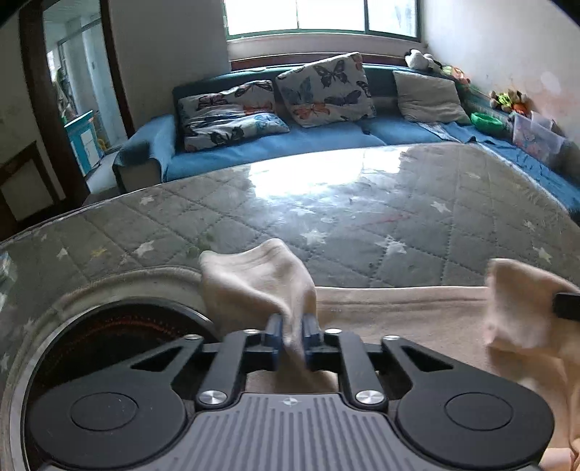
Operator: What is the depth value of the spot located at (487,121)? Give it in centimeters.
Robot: About 133.8 centimetres.
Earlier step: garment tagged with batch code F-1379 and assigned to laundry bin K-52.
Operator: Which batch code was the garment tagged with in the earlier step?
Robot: F-1379
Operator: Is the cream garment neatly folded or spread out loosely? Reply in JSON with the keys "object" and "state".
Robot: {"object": "cream garment", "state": "spread out loosely"}
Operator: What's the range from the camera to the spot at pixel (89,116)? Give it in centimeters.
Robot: About 220.5 centimetres.
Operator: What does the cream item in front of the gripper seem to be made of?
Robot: It seems to be made of soft fabric.
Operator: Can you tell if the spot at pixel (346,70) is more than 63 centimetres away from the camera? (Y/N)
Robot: Y.
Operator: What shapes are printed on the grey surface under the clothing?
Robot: Small pale stars
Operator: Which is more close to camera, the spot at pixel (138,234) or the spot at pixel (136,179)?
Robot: The spot at pixel (138,234).
